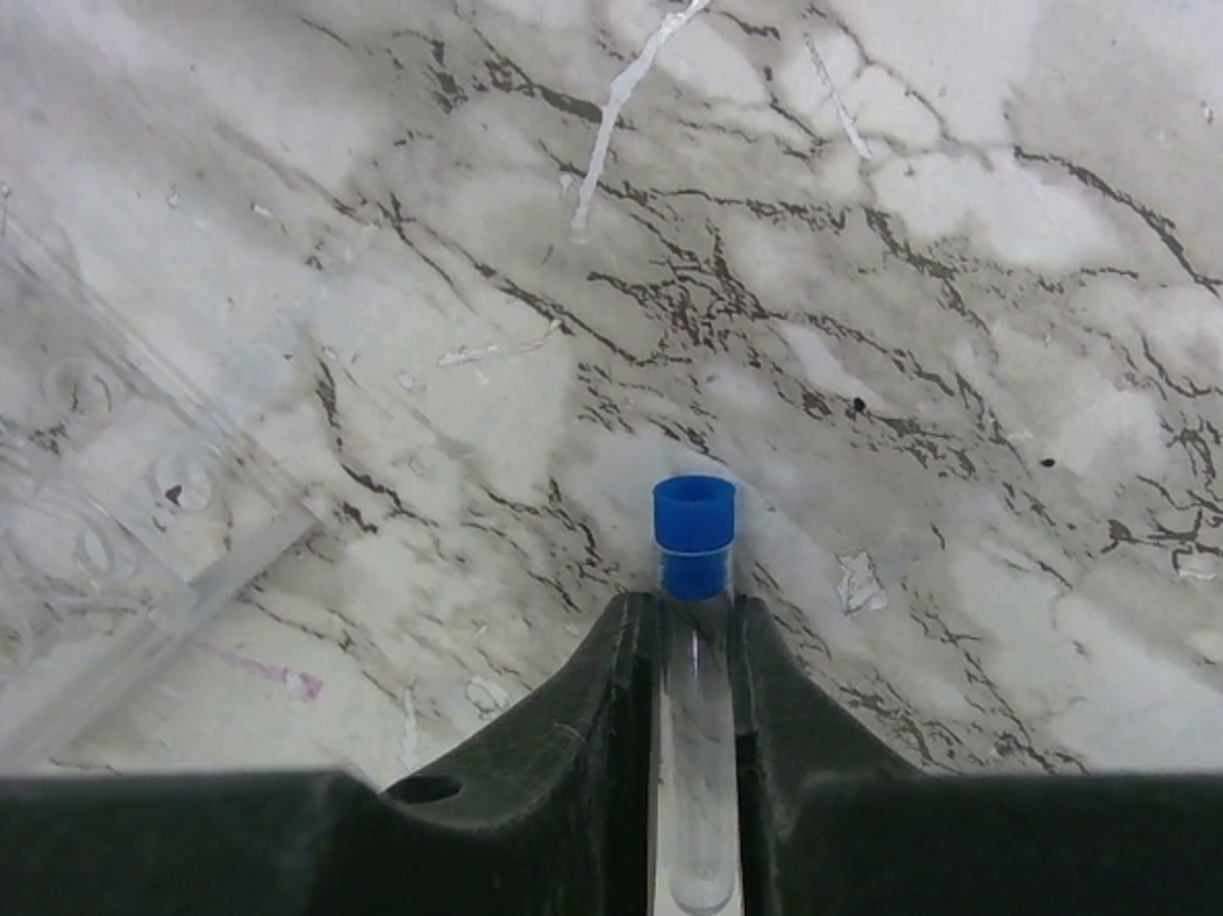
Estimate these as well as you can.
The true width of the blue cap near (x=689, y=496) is 12 mm.
